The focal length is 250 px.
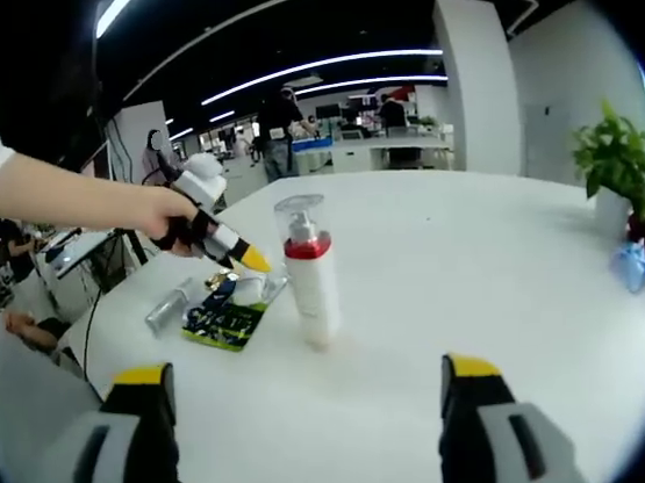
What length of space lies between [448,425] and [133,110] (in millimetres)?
5263

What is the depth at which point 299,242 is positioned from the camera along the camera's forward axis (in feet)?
0.70

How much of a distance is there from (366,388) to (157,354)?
286 mm

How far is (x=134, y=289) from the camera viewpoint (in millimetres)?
435

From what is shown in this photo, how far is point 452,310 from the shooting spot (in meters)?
0.27

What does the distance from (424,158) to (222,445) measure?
142.77 inches

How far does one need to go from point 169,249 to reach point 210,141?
212.14 inches

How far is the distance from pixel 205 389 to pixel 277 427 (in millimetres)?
99

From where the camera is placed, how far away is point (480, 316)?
0.825 feet

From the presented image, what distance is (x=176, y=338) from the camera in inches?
11.45

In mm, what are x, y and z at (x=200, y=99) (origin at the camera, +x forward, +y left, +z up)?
(4247, 2628, 3220)

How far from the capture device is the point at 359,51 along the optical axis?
11.594 feet

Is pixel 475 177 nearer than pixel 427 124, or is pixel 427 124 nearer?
pixel 475 177

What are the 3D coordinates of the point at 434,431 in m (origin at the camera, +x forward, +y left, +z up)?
(0.145, -0.100, -0.160)

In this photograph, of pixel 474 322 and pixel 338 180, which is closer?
pixel 474 322

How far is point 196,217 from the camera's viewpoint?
0.29 meters

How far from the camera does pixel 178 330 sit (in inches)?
12.11

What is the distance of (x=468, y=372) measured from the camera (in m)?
0.08

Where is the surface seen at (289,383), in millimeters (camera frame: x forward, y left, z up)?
(219, 32, -147)

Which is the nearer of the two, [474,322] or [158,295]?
[474,322]

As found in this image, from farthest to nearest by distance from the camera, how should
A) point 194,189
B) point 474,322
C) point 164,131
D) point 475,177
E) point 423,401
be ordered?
1. point 164,131
2. point 475,177
3. point 194,189
4. point 474,322
5. point 423,401

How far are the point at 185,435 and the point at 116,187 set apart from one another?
0.935 ft

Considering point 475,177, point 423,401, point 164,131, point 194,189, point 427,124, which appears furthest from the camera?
point 427,124
